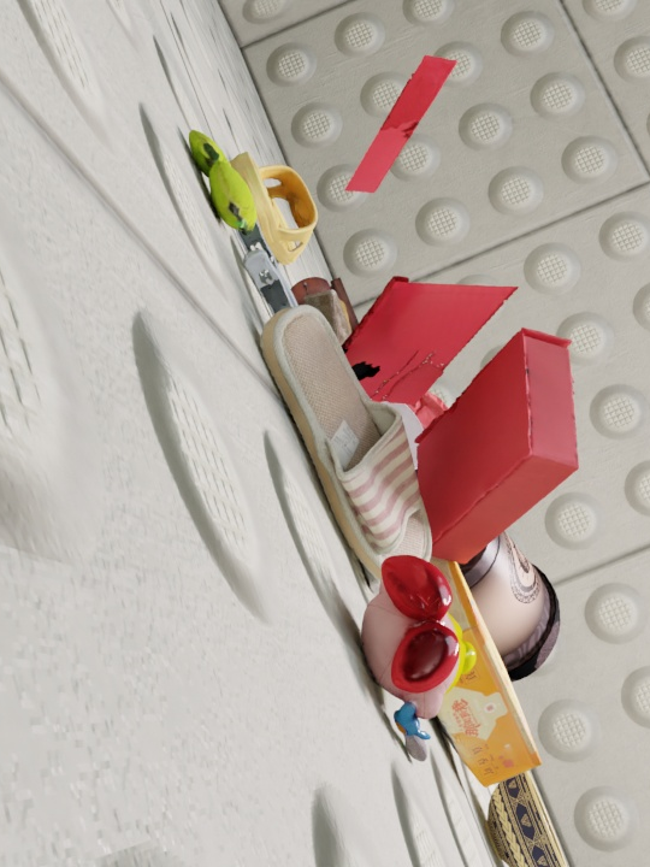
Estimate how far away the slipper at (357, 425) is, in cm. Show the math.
Opposite edges: (305, 306), (417, 557)
True span parallel to the image plane ≈ 23.6 cm
Span in the image = sqrt((417 - 305)^2 + (557 - 306)^2) = 275 px
Focal length ≈ 1100 px
Distance from the camera = focal length * true span / span in the image = 1100 * 23.6 / 275 = 94.4 cm
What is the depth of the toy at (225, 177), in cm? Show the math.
Opposite edges: (201, 132), (245, 233)
True span parallel to the image plane ≈ 10.1 cm
Span in the image = sqrt((245 - 201)^2 + (233 - 132)^2) = 110 px
Distance from the camera = focal length * true span / span in the image = 1100 * 10.1 / 110 = 101.0 cm
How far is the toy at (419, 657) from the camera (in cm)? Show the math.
Opposite edges: (382, 565), (427, 755)
True span parallel to the image plane ≈ 14.1 cm
Span in the image = sqrt((427 - 382)^2 + (755 - 565)^2) = 195 px
Distance from the camera = focal length * true span / span in the image = 1100 * 14.1 / 195 = 79.5 cm
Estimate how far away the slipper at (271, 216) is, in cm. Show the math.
Opposite edges: (243, 152), (294, 261)
True span parallel to the image plane ≈ 15.4 cm
Span in the image = sqrt((294 - 243)^2 + (261 - 152)^2) = 120 px
Distance from the camera = focal length * true span / span in the image = 1100 * 15.4 / 120 = 141.2 cm
